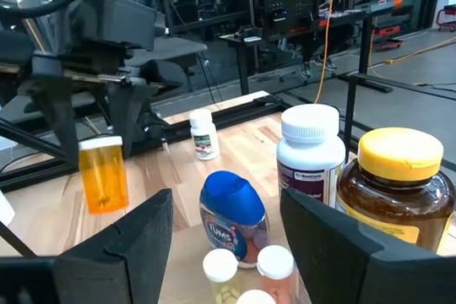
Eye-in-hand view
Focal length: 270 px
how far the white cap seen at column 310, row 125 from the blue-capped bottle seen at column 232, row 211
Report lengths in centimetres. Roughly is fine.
10 cm.
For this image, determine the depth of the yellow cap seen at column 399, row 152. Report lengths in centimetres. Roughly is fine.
17 cm.
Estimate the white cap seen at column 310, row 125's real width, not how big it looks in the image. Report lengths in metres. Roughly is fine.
0.05 m.
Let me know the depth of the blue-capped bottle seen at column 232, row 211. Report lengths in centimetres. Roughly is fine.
23 cm.
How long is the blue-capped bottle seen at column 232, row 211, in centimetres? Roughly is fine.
9 cm.
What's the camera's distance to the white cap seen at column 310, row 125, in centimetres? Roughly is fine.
24 cm.
